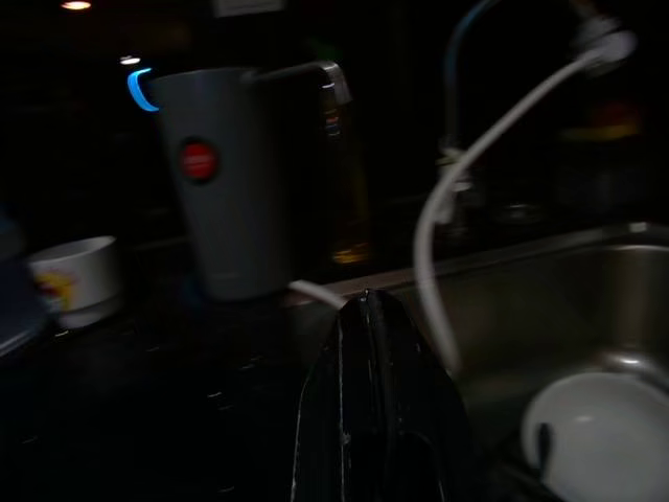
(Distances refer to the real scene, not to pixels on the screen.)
est. distance pixel <513, 484> to pixel <308, 480> - 50.5cm
estimated depth of pixel <612, 31> - 44.8cm
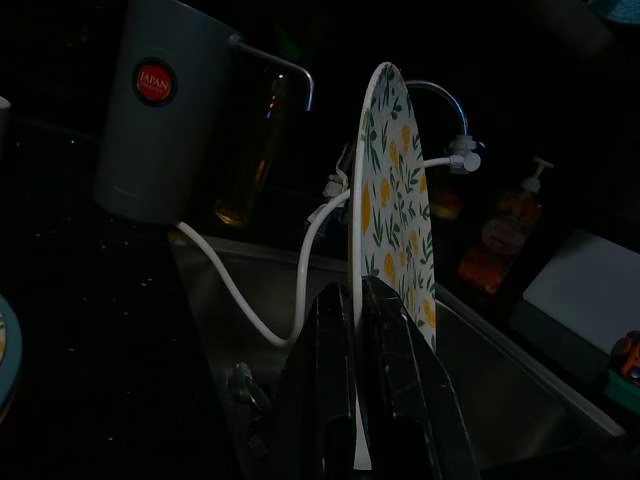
est. distance pixel <187, 191> to pixel <565, 304> - 76.1cm
estimated depth of pixel <321, 342> - 7.9cm
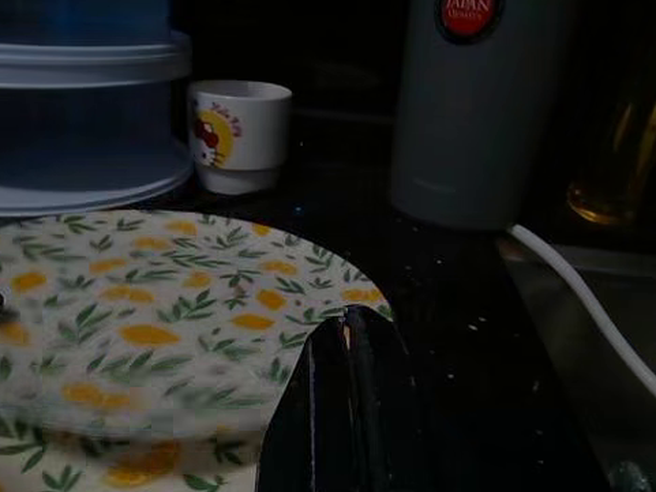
est. distance pixel <86, 333> to pixel <111, 325> - 1.0cm
estimated depth of pixel <235, 251> - 29.4cm
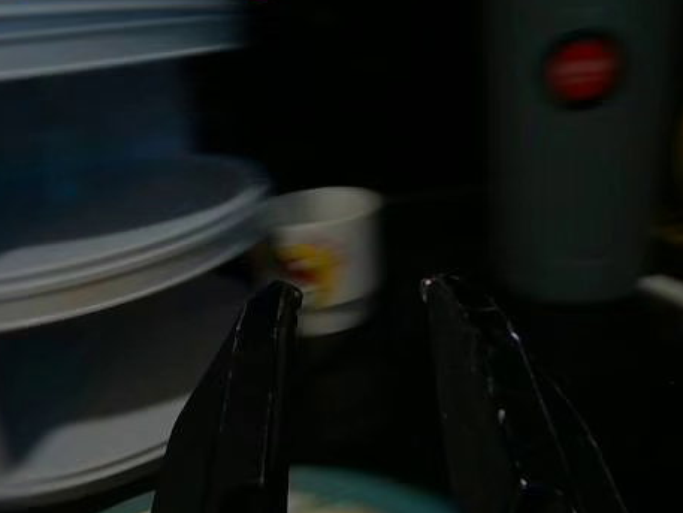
est. distance pixel <441, 383> to pixel <325, 256> - 29.8cm
estimated depth of pixel <325, 256> - 39.1cm
